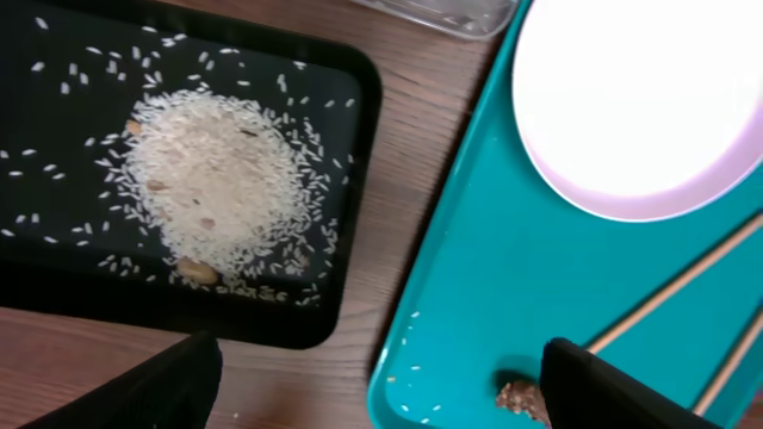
1. What is the separation between the fingertips and the shallow black rectangular plastic tray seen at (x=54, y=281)? A rough figure will do. Spell it out.
Two hundred seventy-six millimetres
2. Give the lateral move that would center the gripper on the thin wooden chopstick seen at (x=711, y=257). A rough figure will do. Spell it out.
Right two hundred forty-eight millimetres
3. how far forward along the approach axis is the thin wooden chopstick seen at (x=711, y=257) relative to the finger tips
A rough figure will do. Spell it out.
One hundred seventy-six millimetres
